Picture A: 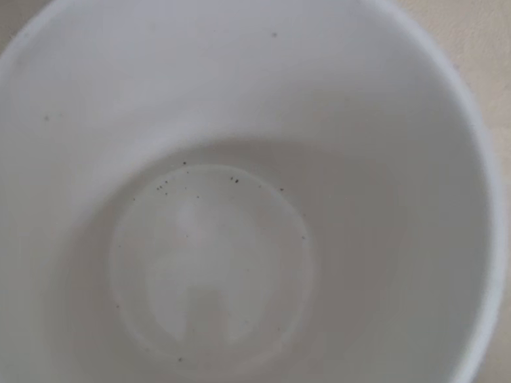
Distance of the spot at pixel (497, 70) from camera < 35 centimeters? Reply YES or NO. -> YES
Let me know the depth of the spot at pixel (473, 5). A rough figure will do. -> ~19 centimeters
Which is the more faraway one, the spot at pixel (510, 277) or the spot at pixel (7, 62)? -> the spot at pixel (510, 277)
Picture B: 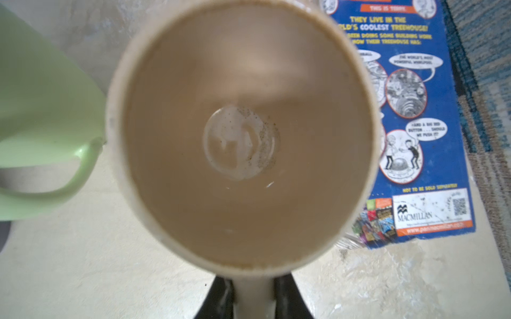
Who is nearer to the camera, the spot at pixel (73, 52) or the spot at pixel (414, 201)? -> the spot at pixel (414, 201)
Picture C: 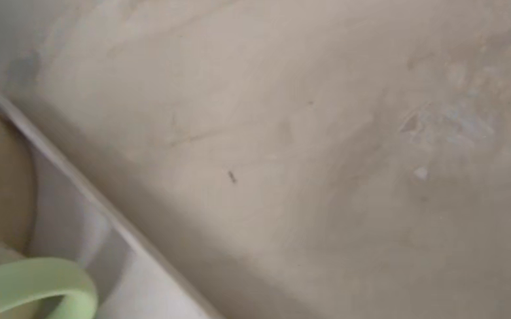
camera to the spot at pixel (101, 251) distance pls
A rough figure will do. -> ~18 centimeters
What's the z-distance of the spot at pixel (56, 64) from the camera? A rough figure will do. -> ~22 centimeters
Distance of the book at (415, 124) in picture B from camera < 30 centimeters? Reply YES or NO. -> YES
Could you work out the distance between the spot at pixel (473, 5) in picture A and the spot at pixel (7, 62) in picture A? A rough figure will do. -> ~18 centimeters
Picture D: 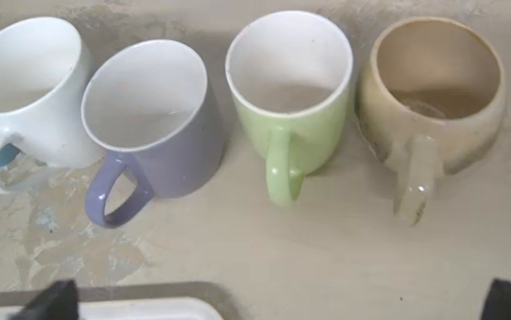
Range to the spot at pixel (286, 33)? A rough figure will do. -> ~29 centimeters
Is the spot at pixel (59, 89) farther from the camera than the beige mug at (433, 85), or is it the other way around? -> the beige mug at (433, 85)
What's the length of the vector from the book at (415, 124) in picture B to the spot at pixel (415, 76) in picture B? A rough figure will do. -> ~4 centimeters
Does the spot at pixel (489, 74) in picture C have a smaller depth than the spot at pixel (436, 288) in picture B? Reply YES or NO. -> YES
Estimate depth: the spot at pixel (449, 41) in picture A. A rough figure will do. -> ~19 centimeters
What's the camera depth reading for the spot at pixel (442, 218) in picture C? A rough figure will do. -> ~12 centimeters
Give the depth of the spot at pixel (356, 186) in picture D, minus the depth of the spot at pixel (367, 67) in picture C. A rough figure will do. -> 19 centimeters
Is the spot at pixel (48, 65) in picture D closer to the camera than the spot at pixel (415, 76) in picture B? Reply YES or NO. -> NO
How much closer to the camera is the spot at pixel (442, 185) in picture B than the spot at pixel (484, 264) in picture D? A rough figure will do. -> 16 centimeters
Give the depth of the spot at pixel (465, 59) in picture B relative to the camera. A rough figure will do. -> ~20 centimeters
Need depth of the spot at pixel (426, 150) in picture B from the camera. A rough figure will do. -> ~14 centimeters
